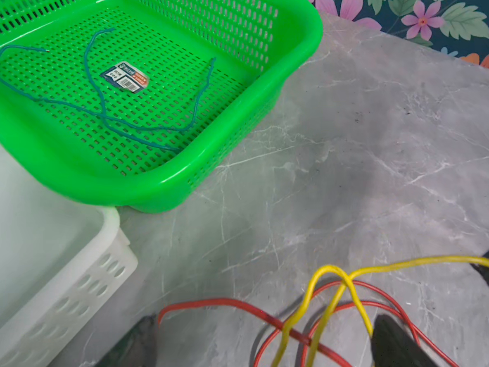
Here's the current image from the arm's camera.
forward distance from the gripper tips along the approach axis to the label sticker (inches): 11.3
left or right from the gripper to the label sticker: left
